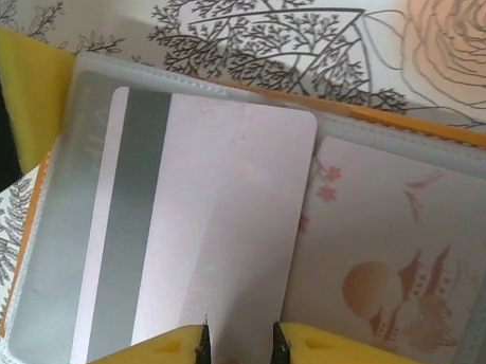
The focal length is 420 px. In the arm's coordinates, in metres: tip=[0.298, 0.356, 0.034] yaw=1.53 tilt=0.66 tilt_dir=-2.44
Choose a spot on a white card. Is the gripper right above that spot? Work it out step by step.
White card: pixel (202, 217)
Where the gripper would land: (248, 337)
Gap right in the picture ≈ -0.010 m
Gap up in the picture ≈ 0.029 m
Picture right, in the arm's axes = (cos(yaw), sin(yaw)) = (cos(1.53), sin(1.53)) = (0.041, 0.999)
Picture up, in the arm's axes = (-sin(yaw), cos(yaw)) = (-0.999, 0.041)
Move = gap right × picture right + gap up × picture up = -0.010 × (0.041, 0.999) + 0.029 × (-0.999, 0.041) = (-0.029, -0.009) m
Target = tip + move = (0.298, 0.356) + (-0.029, -0.009) = (0.269, 0.347) m
Length of the move = √((-0.029)² + (-0.009)²) = 0.030 m
Lined up (within 0.02 m)? 0.030 ≥ 0.02, so no
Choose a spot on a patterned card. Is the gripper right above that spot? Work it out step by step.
Patterned card: pixel (403, 249)
Where the gripper would land: (248, 337)
Gap right in the picture ≈ 0.033 m
Gap up in the picture ≈ 0.021 m
Picture right, in the arm's axes = (cos(yaw), sin(yaw)) = (cos(1.53), sin(1.53)) = (0.041, 0.999)
Picture up, in the arm's axes = (-sin(yaw), cos(yaw)) = (-0.999, 0.041)
Move = gap right × picture right + gap up × picture up = 0.033 × (0.041, 0.999) + 0.021 × (-0.999, 0.041) = (-0.020, 0.034) m
Target = tip + move = (0.298, 0.356) + (-0.020, 0.034) = (0.278, 0.390) m
Length of the move = √((-0.020)² + 0.034²) = 0.039 m
Lined up (within 0.02 m)? 0.039 ≥ 0.02, so no
